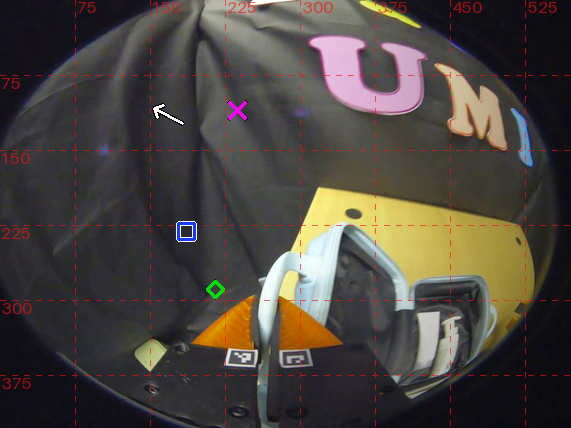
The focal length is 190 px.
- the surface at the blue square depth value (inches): 23.8
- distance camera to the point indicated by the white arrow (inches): 14.2
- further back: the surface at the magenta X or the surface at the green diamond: surface at the green diamond
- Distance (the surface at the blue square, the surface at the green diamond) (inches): 14.9
